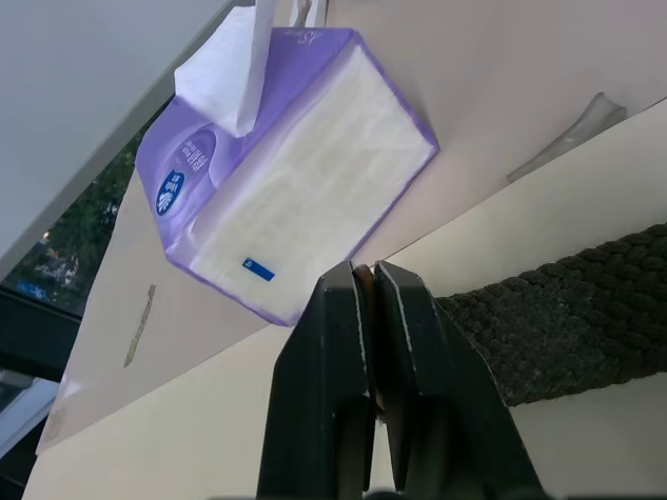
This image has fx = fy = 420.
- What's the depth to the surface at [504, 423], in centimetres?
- 6.1 cm
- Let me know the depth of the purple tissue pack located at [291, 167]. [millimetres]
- 134 mm
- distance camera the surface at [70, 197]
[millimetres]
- 657 mm
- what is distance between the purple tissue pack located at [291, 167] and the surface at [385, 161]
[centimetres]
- 3.5 cm
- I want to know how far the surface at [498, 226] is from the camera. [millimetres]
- 127 mm
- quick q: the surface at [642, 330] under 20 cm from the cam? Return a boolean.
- true
